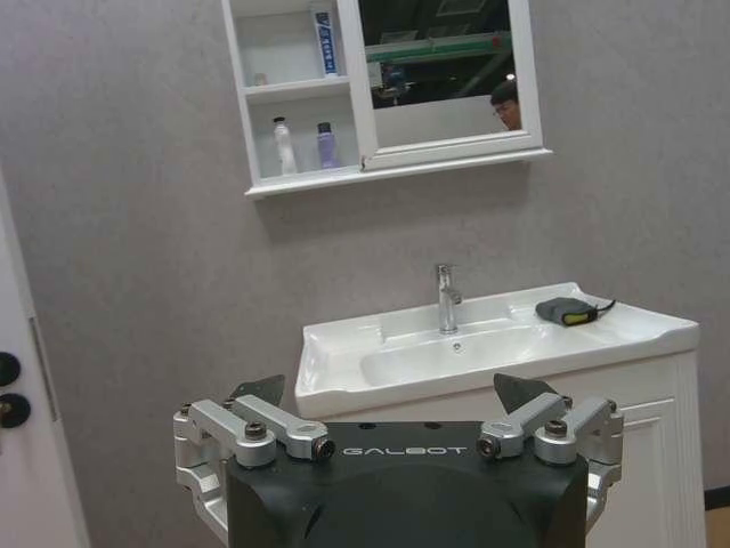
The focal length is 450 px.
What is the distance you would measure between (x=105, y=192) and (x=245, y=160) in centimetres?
37.4

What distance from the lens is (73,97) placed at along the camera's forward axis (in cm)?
113.7

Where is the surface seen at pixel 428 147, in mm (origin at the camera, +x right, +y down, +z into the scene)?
(154, -329, 1119)

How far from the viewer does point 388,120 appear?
1136mm

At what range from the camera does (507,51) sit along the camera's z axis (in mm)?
1139

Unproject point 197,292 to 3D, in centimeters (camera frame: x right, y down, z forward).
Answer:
(-45.8, 3.5, 121.8)

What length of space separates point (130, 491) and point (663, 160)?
1.812 metres

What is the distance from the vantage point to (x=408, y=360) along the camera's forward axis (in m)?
1.157

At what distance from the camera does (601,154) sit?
1.290 m

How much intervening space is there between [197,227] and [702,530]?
1.353 metres

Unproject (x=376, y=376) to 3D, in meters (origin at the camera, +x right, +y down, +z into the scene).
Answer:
(0.025, 0.232, 1.084)

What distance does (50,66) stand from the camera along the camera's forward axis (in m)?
1.124

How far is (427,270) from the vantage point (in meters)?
1.274

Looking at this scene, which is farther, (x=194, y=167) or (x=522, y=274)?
(x=522, y=274)

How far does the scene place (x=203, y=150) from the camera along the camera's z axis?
3.875 feet

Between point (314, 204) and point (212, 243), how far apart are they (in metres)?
0.293

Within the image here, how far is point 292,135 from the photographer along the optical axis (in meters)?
1.196

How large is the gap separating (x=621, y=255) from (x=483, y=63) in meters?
0.691

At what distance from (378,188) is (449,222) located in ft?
0.733

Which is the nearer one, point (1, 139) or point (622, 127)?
point (1, 139)
